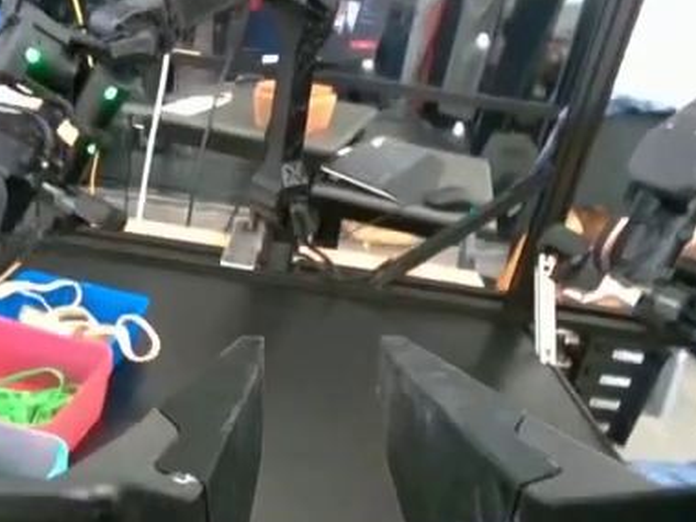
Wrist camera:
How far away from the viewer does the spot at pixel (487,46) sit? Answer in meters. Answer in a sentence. Its depth is about 3.616m.
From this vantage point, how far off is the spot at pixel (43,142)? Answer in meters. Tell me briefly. Estimated at 0.525m.
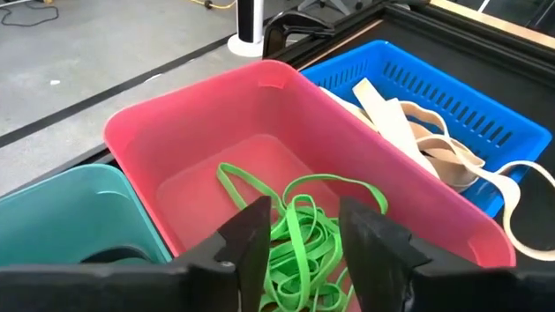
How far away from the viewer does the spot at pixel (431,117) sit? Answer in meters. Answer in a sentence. Its depth is about 0.218m.
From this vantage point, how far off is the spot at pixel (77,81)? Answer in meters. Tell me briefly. Estimated at 1.520m.
